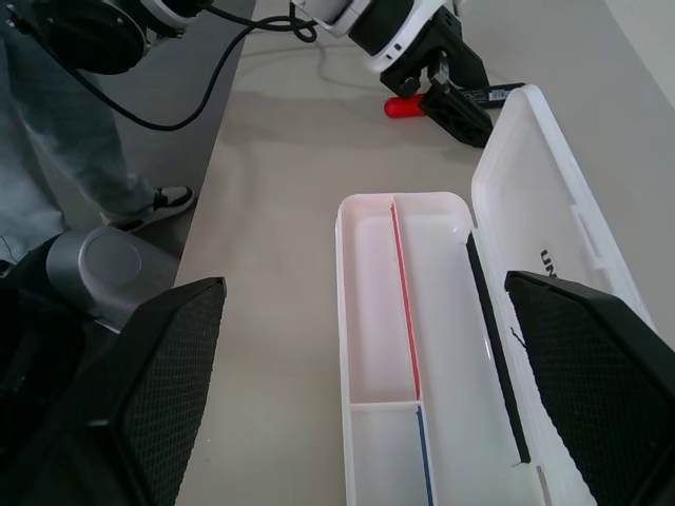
How much distance separates the camera from the point at (272, 84)?
Maybe 0.38 m.
Can the camera see the shoe right now? Answer yes or no.
Yes
